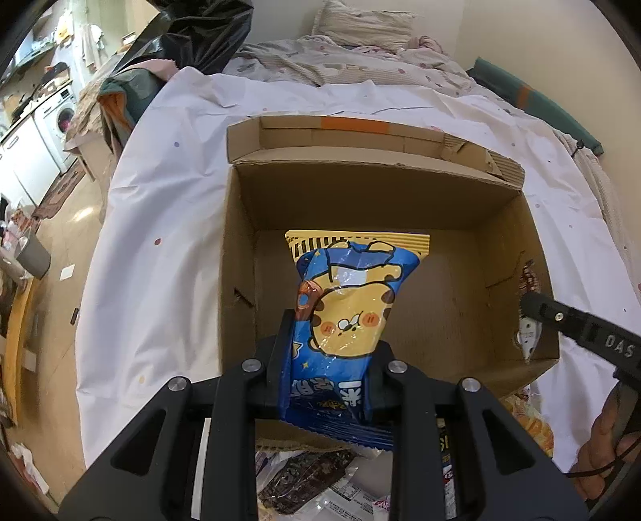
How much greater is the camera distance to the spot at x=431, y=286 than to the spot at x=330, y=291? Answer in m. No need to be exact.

0.15 m

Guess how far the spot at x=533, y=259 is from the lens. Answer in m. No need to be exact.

0.18 m

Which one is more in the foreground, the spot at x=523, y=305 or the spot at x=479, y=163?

The spot at x=523, y=305

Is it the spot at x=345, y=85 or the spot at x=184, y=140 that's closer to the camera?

The spot at x=184, y=140

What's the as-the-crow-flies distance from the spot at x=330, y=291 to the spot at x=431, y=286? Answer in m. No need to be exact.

0.19 m

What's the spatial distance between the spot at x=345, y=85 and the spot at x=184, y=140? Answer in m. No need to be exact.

0.53 m

